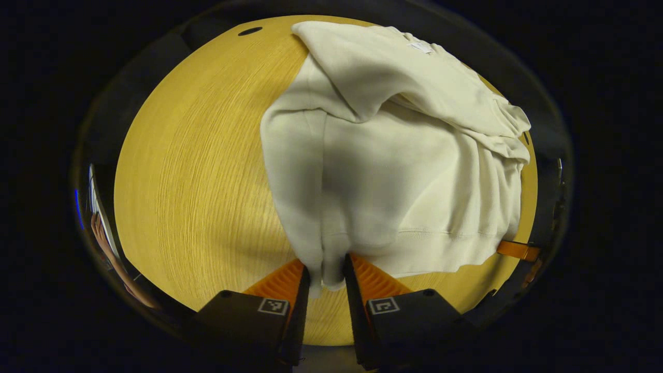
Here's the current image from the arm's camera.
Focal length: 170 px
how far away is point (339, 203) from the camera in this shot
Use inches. 6.9
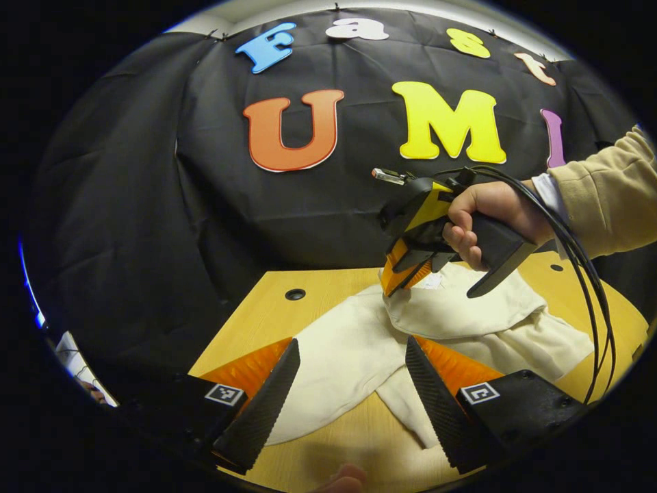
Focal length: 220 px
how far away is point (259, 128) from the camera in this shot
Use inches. 22.5
